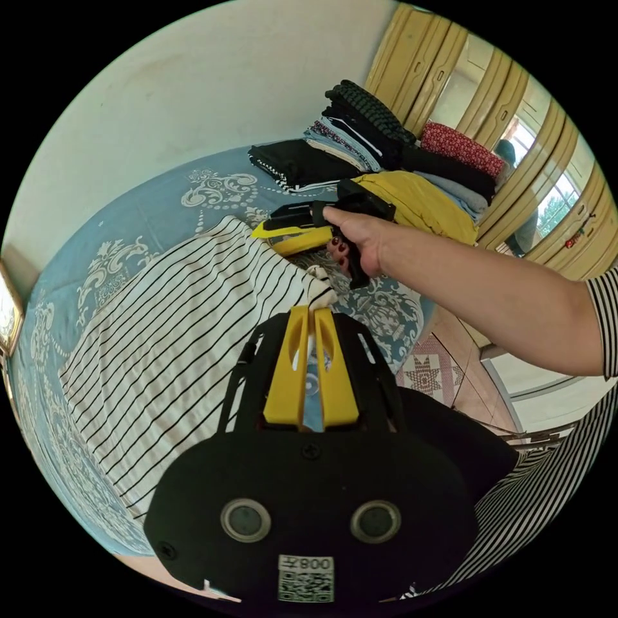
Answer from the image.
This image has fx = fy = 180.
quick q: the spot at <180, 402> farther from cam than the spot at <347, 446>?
yes
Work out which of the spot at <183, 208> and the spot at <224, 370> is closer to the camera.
spot at <224, 370>
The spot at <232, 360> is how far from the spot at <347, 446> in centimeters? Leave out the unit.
31.7
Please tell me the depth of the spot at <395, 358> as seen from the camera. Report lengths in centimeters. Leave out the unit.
39.5
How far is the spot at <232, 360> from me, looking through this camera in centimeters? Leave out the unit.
31.8
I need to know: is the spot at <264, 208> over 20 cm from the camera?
yes
